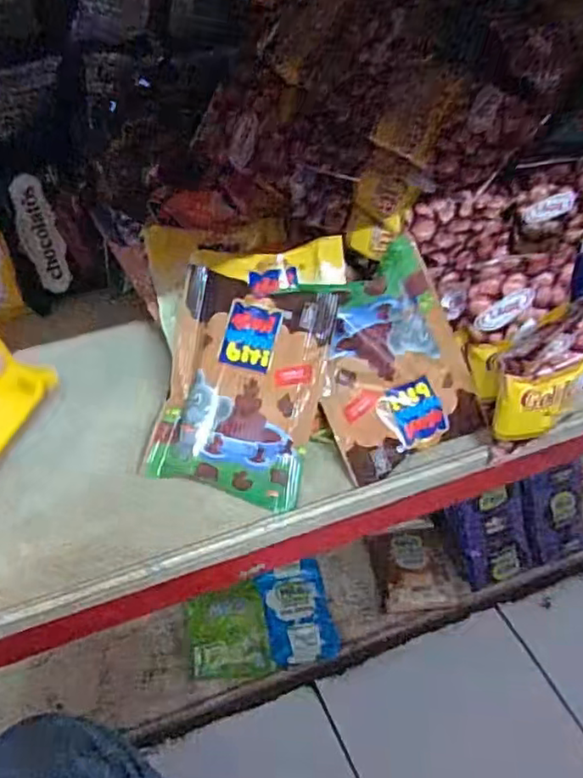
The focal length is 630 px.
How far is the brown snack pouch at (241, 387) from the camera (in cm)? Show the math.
Endpoints: (294, 284), (247, 502)
Real size ≈ 15.9 cm
Apparent size = √((294 - 247)² + (502 - 284)²) = 223 px
Depth = focal length · real size / apparent size = 630 · 15.9 / 223 = 44.9 cm
